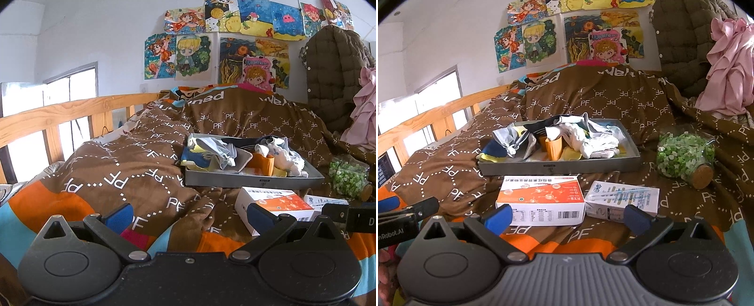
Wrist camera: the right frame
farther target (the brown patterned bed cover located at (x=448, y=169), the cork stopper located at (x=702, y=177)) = brown patterned bed cover
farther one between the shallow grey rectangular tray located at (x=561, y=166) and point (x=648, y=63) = point (x=648, y=63)
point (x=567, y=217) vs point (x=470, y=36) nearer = point (x=567, y=217)
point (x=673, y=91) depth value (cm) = 59
